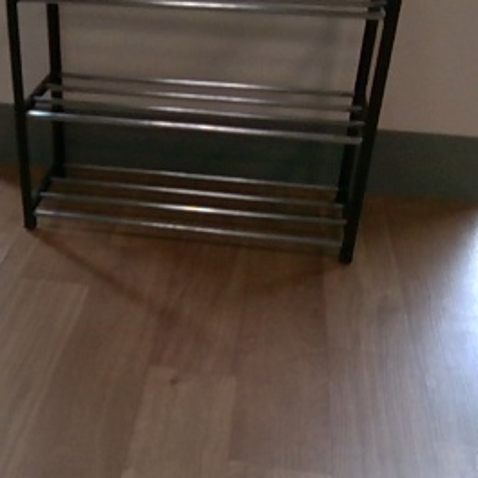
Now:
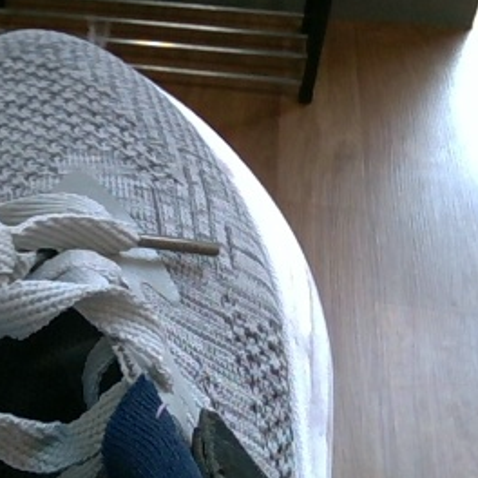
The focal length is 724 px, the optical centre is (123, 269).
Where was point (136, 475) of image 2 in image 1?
on the gripper
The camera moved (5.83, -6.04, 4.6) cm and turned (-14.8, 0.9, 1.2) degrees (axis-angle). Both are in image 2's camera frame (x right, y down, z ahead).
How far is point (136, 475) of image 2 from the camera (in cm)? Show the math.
Same point in image 1: it moves with the camera, so can't triangulate
Depth by eye ≈ 7.8 cm
